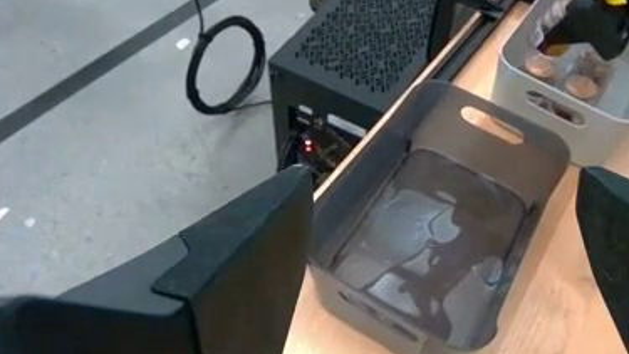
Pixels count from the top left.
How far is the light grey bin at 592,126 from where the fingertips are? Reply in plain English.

Measured from the fingertips, the light grey bin at 592,126 is 0.401 m away.

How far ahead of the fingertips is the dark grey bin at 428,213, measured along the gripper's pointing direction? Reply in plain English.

The dark grey bin at 428,213 lies ahead of the gripper tips, along the gripper axis, by 0.310 m.

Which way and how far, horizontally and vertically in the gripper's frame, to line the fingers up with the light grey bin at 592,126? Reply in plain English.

The sideways and vertical offset from the gripper's axis to the light grey bin at 592,126 is 0.163 m right and 0.125 m down.

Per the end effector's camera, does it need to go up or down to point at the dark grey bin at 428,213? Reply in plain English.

Seen from the hand camera, aiming at the dark grey bin at 428,213 calls for a shift down.

